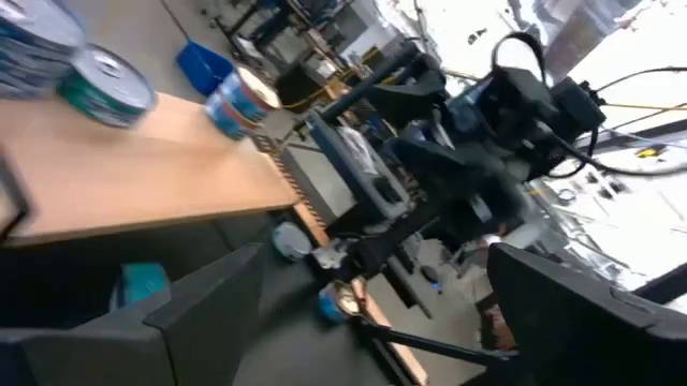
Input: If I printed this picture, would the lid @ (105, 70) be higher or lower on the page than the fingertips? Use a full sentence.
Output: The lid @ (105, 70) is higher in the picture.
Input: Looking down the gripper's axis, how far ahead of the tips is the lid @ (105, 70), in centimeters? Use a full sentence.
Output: Projected onto the approach axis, the distance from the fingertips to the lid @ (105, 70) comes to 26.8 cm.
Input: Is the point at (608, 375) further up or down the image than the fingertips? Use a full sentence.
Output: The point at (608, 375) is further down in the image.
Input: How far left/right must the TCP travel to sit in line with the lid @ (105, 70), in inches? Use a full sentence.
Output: The horizontal offset in the image from the tool tip to the lid @ (105, 70) is 9.9 in to the left.
